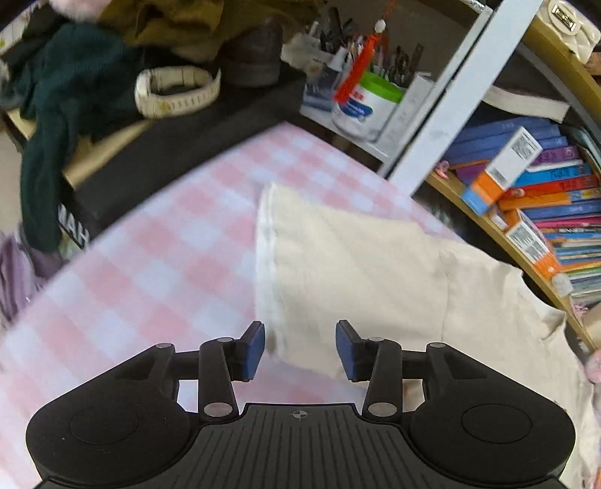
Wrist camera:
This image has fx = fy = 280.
Work out how far pixel [245, 204] is from pixel [360, 353].
A) 36.5 centimetres B) 18.2 centimetres C) 9.0 centimetres D) 73.4 centimetres
B
is pixel [378, 103] behind pixel [330, 248] depth-wise
A) Yes B) No
A
Depth order question: does pixel [360, 353] come after pixel [364, 268] going away from the camera?
A) Yes B) No
B
Find the depth of pixel [358, 272].
A) 49.4 centimetres B) 99.6 centimetres C) 24.5 centimetres
C
